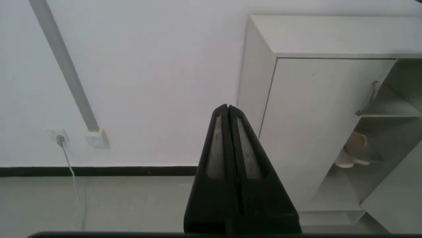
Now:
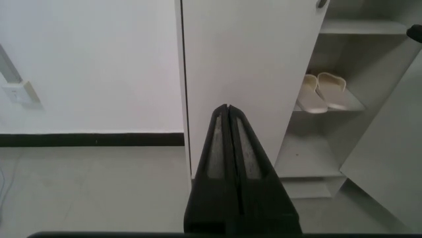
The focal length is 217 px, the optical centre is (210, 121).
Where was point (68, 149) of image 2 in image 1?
[126, 178]
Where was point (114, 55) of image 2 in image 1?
[179, 112]
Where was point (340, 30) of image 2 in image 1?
[371, 117]
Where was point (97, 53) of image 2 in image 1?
[166, 111]
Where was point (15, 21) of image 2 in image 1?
[106, 90]
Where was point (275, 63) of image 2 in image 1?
[325, 147]
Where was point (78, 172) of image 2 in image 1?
[138, 201]
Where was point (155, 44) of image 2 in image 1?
[214, 105]
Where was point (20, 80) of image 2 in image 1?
[98, 129]
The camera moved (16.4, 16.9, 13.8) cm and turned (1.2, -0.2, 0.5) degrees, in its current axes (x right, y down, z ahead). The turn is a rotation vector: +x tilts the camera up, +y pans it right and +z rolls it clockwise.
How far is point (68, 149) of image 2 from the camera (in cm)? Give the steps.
Match in image 1: (126, 178)
Lens distortion: small
Without the rotation = (126, 178) rotated by (-1.2, 0.2, -0.5) degrees = (127, 184)
Disparity in x = 127 - 68 = 59 px
Pixels from centre = 127 - 210 = -83 px
Depth = (focal length · move right - pixels from centre · move ahead) / disparity = (217 · 16.4 - (-83) · 13.8) / 59 = (3558.8 - (-1145.4)) / 59 = 4704.2 / 59 = 79.7 cm
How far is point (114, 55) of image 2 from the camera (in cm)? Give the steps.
Match in image 1: (179, 112)
Lens distortion: small
Without the rotation = (179, 112) rotated by (-1.2, 0.2, -0.5) degrees = (180, 117)
Disparity in x = 180 - 114 = 66 px
Pixels from centre = 180 - 210 = -30 px
Depth = (focal length · move right - pixels from centre · move ahead) / disparity = (217 · 16.4 - (-30) · 13.8) / 66 = (3558.8 - (-414)) / 66 = 3972.8 / 66 = 60.2 cm
